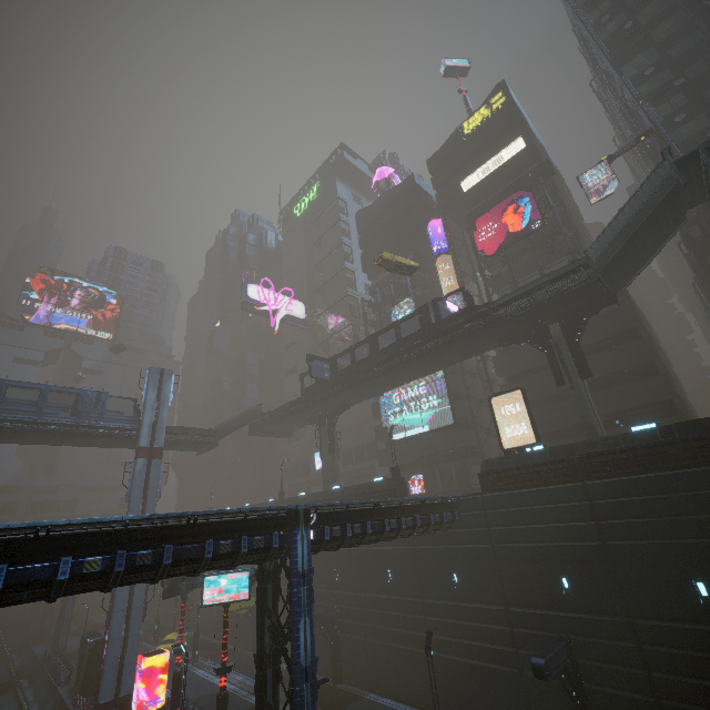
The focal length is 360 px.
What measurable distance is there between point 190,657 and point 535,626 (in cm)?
3613

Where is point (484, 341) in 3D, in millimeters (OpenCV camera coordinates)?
(10336, -1109, 28391)

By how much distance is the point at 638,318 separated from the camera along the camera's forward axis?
2750cm

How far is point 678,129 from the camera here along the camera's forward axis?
1090 inches

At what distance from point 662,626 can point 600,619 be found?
242 cm

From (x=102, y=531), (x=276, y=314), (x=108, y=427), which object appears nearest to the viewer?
(x=102, y=531)

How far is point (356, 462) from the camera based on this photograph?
2069 inches

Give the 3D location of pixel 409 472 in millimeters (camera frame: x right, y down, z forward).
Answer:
(6154, 13115, 39781)

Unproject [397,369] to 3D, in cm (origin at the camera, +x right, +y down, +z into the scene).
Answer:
(389, 136, 3231)

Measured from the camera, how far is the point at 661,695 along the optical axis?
1512 cm

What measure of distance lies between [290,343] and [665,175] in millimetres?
63091

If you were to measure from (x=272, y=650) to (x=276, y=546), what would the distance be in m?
5.04

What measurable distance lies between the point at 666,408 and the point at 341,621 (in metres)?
29.9

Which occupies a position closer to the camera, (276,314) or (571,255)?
(571,255)

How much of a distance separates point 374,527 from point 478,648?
10850mm

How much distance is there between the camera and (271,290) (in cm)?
6712

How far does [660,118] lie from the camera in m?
28.3

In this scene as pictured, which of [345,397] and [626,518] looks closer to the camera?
[626,518]

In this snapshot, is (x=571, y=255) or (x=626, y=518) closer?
(x=626, y=518)

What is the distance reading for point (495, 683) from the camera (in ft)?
65.3

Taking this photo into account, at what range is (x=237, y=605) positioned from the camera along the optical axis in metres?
35.1

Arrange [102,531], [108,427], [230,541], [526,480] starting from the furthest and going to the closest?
[108,427]
[526,480]
[230,541]
[102,531]

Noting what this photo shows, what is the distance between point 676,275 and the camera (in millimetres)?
67438
